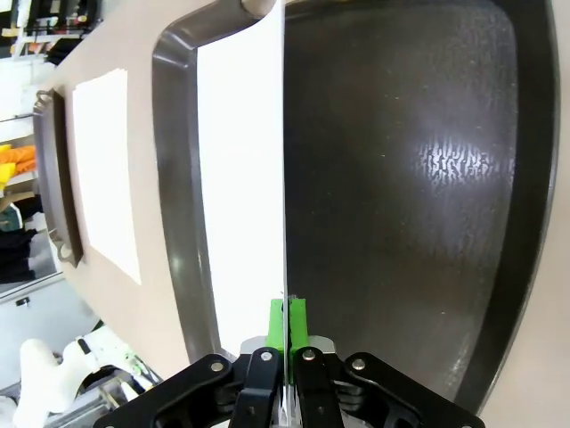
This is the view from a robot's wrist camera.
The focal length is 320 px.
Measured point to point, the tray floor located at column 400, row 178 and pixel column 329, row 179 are 46 mm apart.
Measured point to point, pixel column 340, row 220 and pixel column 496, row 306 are 109 mm apart.
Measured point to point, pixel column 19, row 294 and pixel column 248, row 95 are 4685 mm apart.
